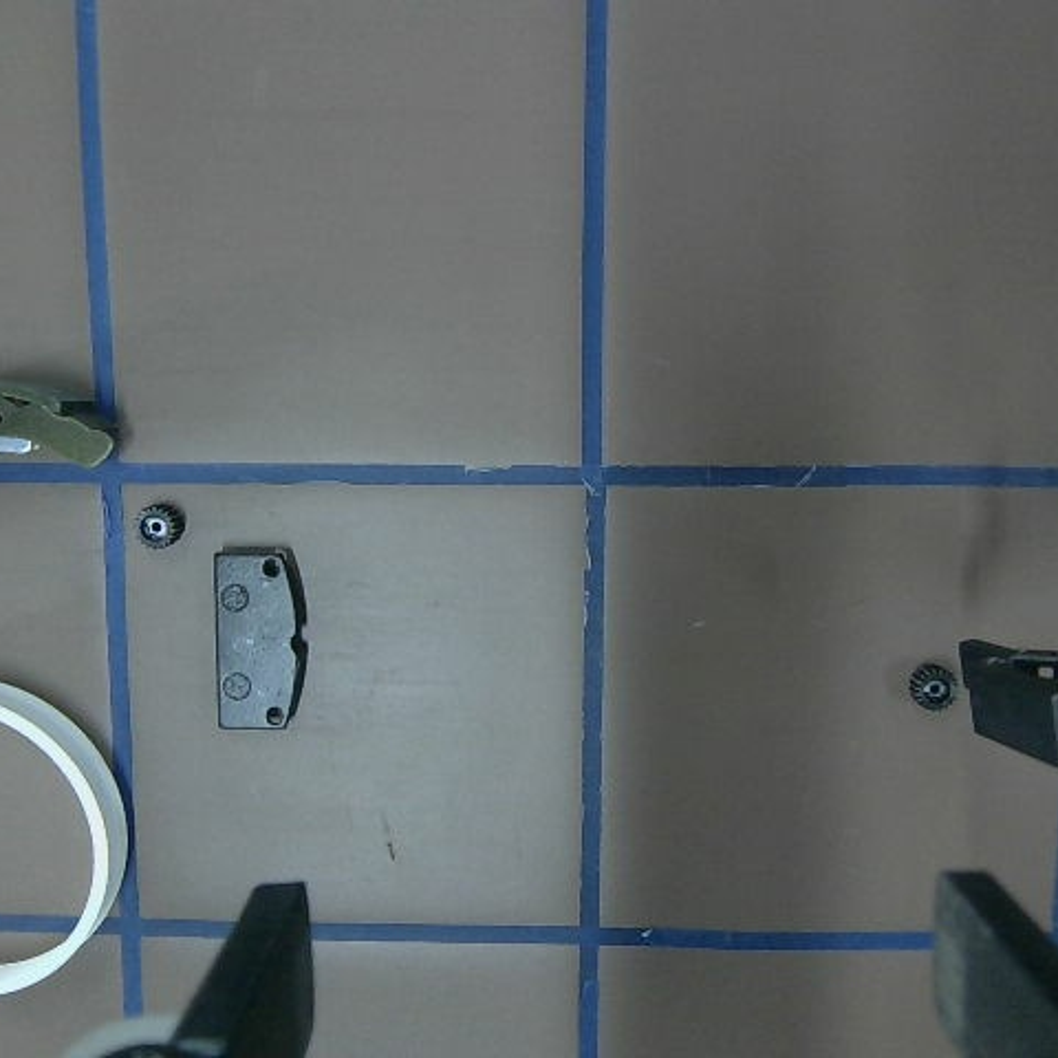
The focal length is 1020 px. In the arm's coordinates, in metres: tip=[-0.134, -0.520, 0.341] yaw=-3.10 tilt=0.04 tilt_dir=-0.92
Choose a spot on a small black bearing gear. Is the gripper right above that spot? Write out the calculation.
Small black bearing gear: pixel (159, 523)
Spot straight below the gripper: (582, 592)
Gap right in the image ≈ -0.209 m
Gap up in the image ≈ 0.039 m
Image right, in the arm's axes = (cos(yaw), sin(yaw)) = (cos(-3.10), sin(-3.10)) = (-0.999, -0.042)
Image up, in the arm's axes = (-sin(yaw), cos(yaw)) = (0.042, -0.999)
Move = gap right · image right + gap up · image up = -0.209 · (-0.999, -0.042) + 0.039 · (0.042, -0.999) = (0.210, -0.030) m
Target = tip + move = (-0.134, -0.520) + (0.210, -0.030) = (0.076, -0.550) m
Distance to move = √(0.210² + (-0.030)²) = 0.212 m
Lined up (within 0.02 m)? 0.212 ≥ 0.02, so no
